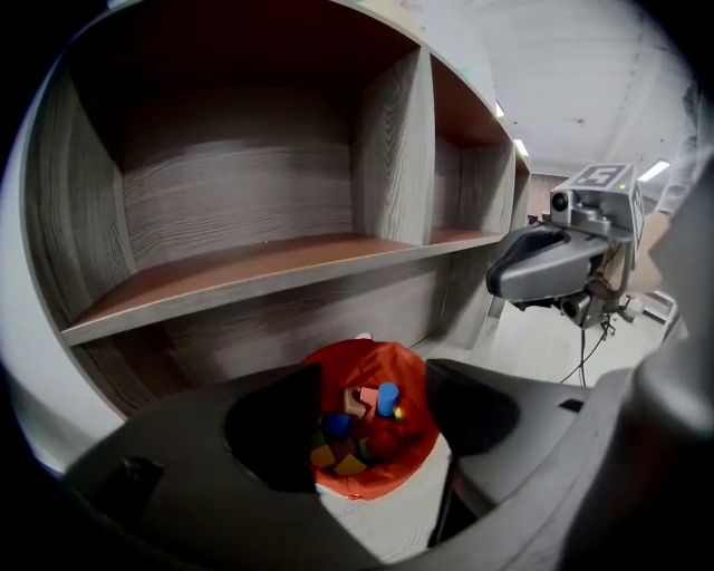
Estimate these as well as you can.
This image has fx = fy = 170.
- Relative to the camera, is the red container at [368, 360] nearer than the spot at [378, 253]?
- Nope.
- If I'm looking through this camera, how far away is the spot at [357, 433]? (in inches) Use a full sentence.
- Relative to the camera, the spot at [357, 433] sits at a depth of 8.4 inches.
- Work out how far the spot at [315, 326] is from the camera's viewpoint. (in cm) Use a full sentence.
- In this image, the depth of the spot at [315, 326] is roughly 26.3 centimeters.
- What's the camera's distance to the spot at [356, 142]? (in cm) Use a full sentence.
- The spot at [356, 142] appears at a camera distance of 19.2 centimeters.
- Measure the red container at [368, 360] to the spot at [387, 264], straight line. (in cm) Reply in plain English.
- Straight-line distance, the red container at [368, 360] to the spot at [387, 264]: 15.9 centimeters.
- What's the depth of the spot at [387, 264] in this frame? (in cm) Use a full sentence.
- The camera is separated from the spot at [387, 264] by 13.0 centimeters.
